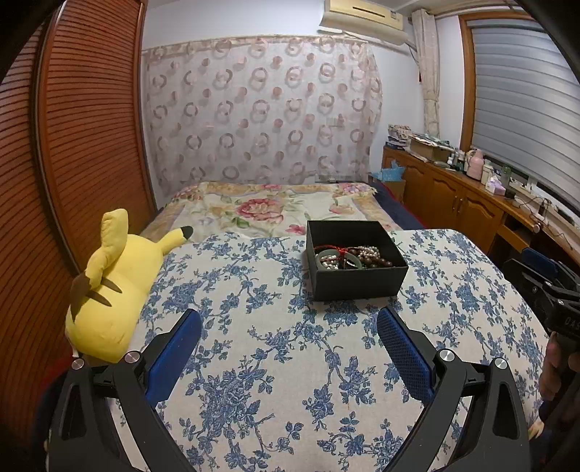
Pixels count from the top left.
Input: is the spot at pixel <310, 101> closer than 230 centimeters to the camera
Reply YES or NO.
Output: YES
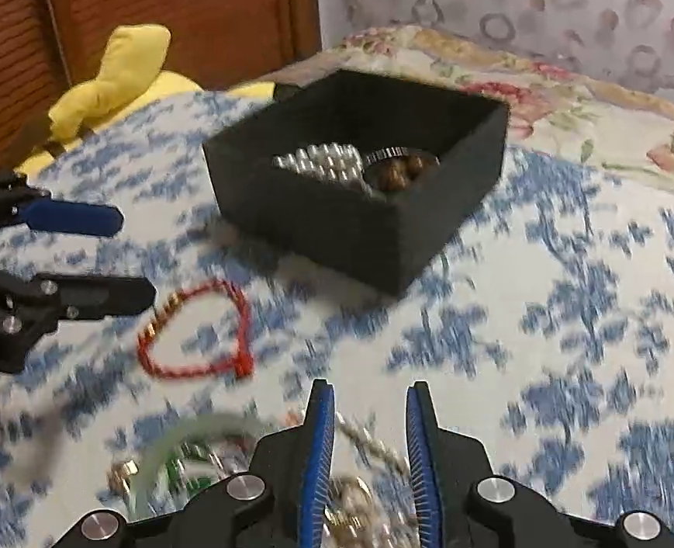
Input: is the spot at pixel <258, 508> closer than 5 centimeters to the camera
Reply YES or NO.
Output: NO
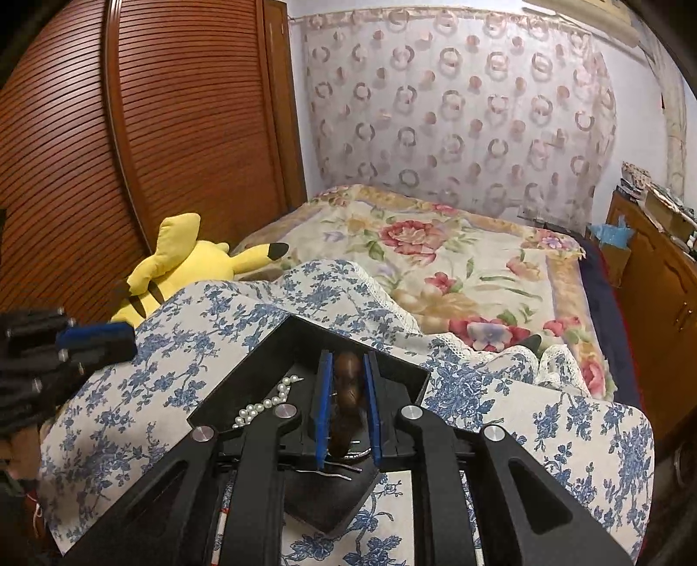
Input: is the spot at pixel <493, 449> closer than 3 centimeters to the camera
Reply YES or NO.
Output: NO
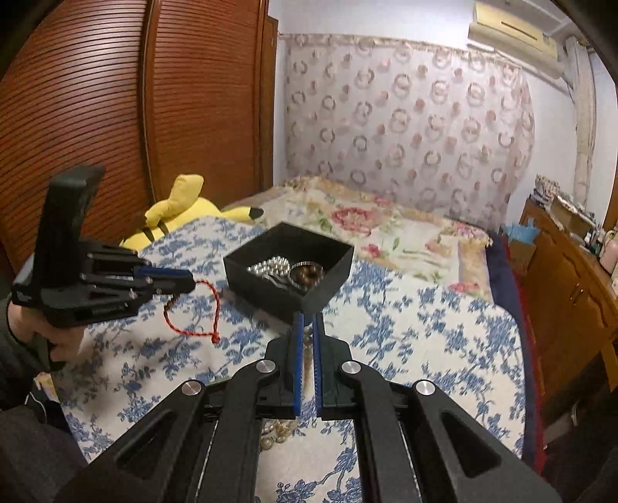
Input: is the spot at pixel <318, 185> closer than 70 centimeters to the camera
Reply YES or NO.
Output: NO
